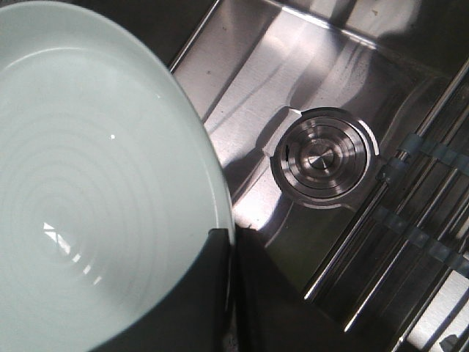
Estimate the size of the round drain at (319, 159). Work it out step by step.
Physical size ≈ 12.9 cm
Opposite edges: (290, 197), (353, 118)
Size in pixels = √((353 − 290)² + (197 − 118)²) = 101 px
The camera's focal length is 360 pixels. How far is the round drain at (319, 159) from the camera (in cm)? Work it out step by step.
Depth = focal length × physical size / size in pixels = 360 × 12.9 / 101 = 46.0 cm
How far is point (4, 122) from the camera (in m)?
0.157
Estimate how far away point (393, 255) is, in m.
0.341
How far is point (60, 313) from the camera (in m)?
0.142
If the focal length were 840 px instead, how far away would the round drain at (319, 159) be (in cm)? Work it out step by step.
Depth = focal length × physical size / size in pixels = 840 × 12.9 / 101 = 107.3 cm
